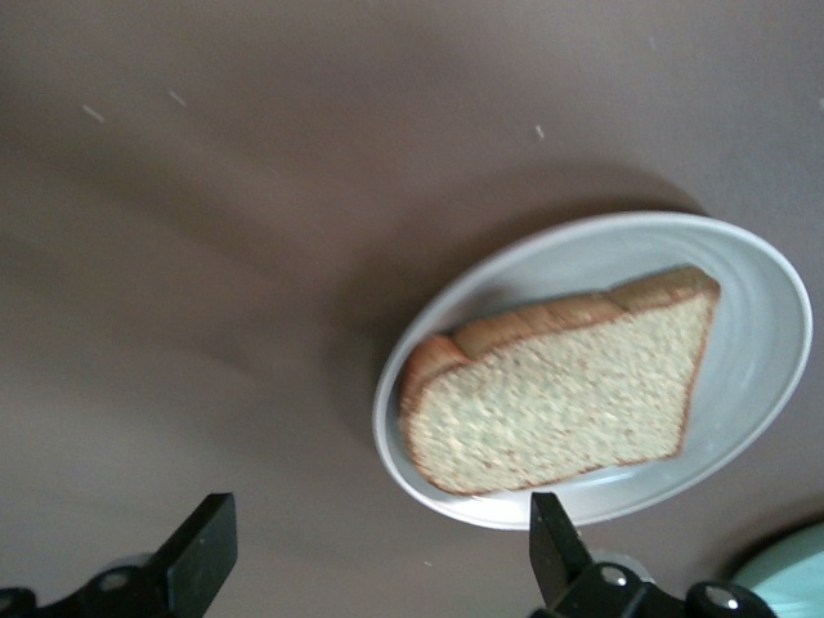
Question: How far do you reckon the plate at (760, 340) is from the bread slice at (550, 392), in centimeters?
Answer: 10.4

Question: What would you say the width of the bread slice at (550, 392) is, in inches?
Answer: 5.5

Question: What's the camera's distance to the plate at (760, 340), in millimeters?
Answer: 233

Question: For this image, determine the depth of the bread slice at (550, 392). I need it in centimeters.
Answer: 22.4

